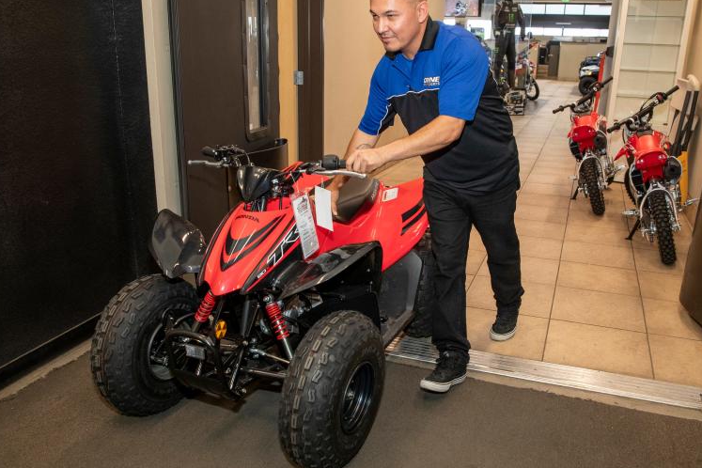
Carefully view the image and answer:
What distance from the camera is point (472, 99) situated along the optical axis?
225 centimetres

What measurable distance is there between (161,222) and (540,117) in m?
11.0

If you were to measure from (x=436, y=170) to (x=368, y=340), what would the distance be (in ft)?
2.70

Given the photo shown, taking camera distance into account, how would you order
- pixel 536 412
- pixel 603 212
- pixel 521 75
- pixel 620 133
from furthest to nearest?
pixel 521 75 > pixel 620 133 > pixel 603 212 > pixel 536 412

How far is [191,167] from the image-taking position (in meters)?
3.36

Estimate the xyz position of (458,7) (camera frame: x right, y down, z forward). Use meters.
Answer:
(2.23, -4.71, 13.09)

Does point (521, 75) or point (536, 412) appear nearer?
point (536, 412)

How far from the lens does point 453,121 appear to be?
222cm

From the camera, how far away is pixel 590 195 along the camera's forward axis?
5.46 meters

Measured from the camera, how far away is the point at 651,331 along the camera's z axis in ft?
10.7

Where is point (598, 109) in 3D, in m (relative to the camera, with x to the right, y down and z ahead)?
(3.36, -1.69, 8.52)

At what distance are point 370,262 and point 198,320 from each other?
694mm

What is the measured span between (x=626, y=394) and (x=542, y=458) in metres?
0.64

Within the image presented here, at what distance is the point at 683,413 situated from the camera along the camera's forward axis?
249cm

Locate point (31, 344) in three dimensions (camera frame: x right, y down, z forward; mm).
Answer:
(-1374, 475, 2749)

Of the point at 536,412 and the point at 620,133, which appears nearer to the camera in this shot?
the point at 536,412

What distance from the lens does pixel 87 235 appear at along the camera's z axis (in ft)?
9.66

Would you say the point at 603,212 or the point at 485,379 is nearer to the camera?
the point at 485,379

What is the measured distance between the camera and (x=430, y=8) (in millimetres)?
9138

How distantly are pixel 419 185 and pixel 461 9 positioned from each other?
1110cm

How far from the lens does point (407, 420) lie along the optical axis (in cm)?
246

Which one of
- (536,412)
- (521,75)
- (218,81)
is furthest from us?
(521,75)

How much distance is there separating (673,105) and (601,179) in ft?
5.54
